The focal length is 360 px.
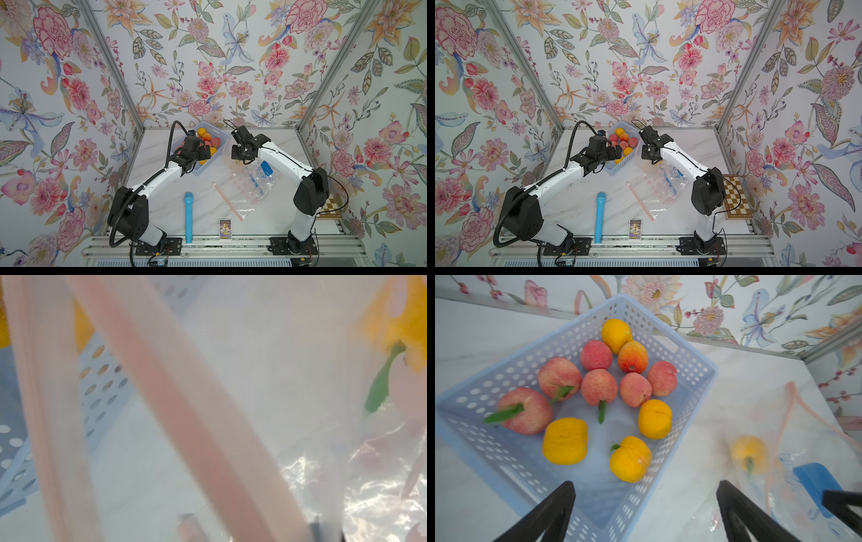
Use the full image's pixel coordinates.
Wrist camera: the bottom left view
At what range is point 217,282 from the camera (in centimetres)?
25.4

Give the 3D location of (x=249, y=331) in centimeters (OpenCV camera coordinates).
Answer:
(2.5, -5.1, 25.3)

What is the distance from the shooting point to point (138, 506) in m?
0.320

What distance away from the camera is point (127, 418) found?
1.026ft

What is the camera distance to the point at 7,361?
352 mm

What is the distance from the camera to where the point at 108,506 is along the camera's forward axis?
0.332 meters

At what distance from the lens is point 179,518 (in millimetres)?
306

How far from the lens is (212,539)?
296 mm

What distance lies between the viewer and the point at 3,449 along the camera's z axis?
32.9 centimetres

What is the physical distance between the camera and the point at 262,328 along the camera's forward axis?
0.249m
